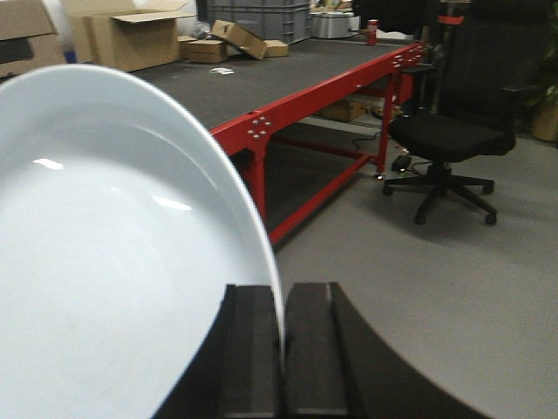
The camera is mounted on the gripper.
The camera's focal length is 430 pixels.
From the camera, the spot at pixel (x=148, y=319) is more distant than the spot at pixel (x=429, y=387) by 0.086 m.
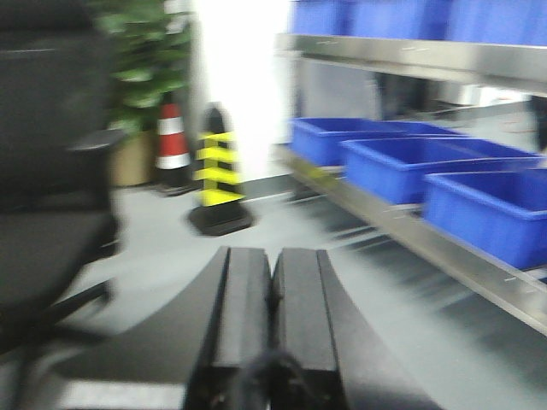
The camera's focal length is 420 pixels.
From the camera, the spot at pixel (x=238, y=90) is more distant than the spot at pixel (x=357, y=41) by 0.646 m.
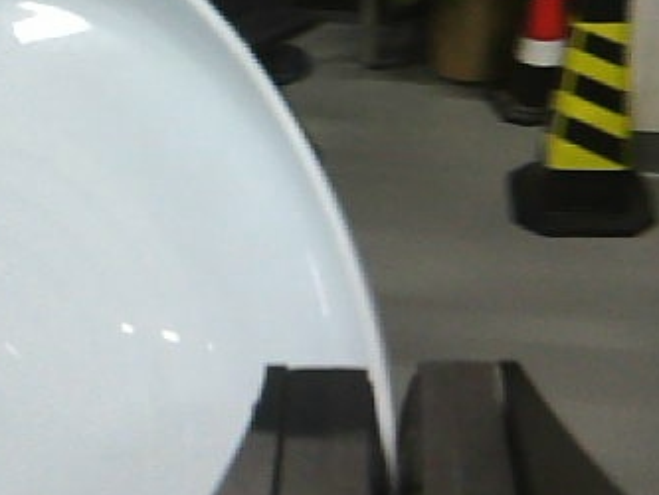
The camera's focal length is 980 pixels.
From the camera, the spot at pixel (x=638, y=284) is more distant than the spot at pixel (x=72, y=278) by 1.805 m.
